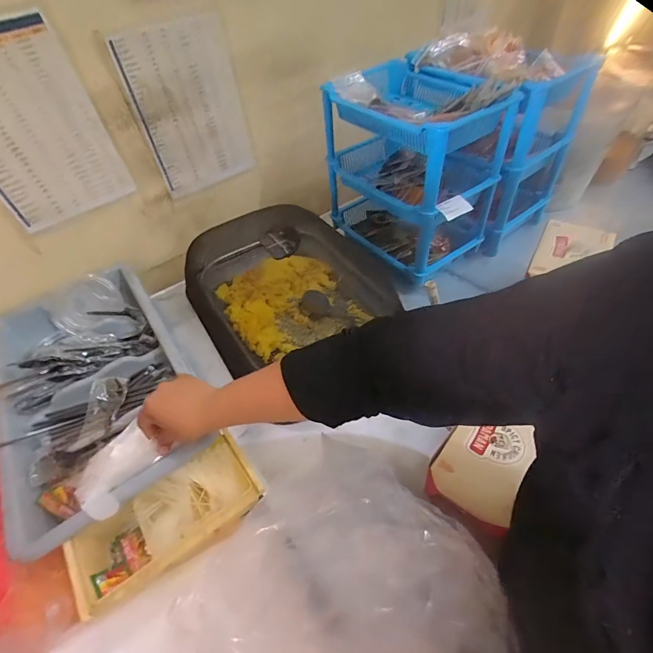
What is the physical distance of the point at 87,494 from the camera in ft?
1.579

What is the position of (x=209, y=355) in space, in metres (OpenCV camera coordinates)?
(-0.217, 0.054, 0.707)

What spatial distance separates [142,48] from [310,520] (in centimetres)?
80.5

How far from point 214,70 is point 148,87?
0.432ft

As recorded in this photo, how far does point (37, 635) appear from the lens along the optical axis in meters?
0.439

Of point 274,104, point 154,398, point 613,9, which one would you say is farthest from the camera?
point 613,9

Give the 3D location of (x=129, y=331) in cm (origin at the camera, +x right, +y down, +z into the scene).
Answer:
(-37.9, 1.1, 73.2)

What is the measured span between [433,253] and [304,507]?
0.595 metres

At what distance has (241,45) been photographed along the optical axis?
718 mm

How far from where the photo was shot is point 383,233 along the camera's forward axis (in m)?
0.868

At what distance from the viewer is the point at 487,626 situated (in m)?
0.355

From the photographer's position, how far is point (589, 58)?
0.728 m

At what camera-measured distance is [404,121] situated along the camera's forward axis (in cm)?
62.0

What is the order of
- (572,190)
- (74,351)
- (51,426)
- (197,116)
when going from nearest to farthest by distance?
(51,426) < (74,351) < (197,116) < (572,190)

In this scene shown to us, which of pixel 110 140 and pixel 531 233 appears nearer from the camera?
pixel 110 140

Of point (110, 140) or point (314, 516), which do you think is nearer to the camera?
point (314, 516)

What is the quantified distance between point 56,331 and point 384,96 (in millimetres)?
818

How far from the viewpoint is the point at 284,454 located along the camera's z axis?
0.581 m

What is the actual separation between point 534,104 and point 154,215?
0.780m

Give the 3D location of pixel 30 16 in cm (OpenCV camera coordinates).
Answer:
(-43.5, -45.6, 56.0)

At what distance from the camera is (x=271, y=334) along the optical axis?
0.706 meters

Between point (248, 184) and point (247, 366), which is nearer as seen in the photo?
point (247, 366)

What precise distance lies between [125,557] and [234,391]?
0.283m
